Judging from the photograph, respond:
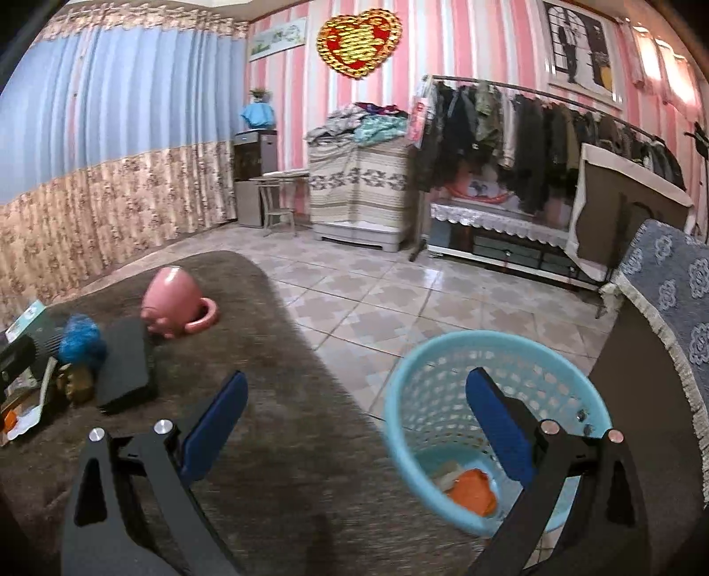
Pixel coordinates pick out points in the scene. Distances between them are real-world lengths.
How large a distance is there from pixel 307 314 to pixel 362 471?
3.655 ft

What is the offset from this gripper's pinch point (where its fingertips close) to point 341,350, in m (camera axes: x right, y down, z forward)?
(-0.054, 0.193, 0.906)

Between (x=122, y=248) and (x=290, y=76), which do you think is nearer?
(x=122, y=248)

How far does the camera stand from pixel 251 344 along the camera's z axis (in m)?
0.28

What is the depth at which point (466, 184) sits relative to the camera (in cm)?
191.5

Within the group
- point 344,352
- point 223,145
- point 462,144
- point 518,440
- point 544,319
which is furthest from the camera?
point 223,145

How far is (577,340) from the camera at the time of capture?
1029 mm

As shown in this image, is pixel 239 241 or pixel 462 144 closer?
pixel 462 144

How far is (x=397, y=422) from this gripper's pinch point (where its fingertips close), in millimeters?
107

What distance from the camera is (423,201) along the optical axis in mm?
1978

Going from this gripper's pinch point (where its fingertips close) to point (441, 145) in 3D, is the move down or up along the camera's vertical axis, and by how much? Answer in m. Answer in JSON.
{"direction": "up", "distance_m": 0.922}

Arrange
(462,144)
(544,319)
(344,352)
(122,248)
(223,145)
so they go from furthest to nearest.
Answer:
(223,145), (122,248), (462,144), (544,319), (344,352)

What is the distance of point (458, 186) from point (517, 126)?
772 millimetres

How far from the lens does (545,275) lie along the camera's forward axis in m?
1.57

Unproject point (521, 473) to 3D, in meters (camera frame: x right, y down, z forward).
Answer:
(0.049, 0.054, 0.056)

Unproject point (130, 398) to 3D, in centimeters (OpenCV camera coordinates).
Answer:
(-22.2, 10.6, 18.6)

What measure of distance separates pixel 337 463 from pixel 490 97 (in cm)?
187.0

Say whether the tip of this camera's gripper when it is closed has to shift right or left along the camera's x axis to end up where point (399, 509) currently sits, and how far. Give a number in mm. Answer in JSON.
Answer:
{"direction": "right", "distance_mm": 29}

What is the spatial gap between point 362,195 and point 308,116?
1172mm

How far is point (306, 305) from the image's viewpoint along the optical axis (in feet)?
4.33

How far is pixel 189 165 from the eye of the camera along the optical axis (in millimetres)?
2111

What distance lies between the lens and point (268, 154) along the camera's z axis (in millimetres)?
2419

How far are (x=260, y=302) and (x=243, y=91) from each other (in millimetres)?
3184

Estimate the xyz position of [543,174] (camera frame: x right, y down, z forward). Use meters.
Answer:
(1.121, -0.693, 1.236)

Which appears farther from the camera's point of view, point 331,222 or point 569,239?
point 331,222

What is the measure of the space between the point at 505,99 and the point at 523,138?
30.3 cm

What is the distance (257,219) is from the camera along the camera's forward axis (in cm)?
261.2
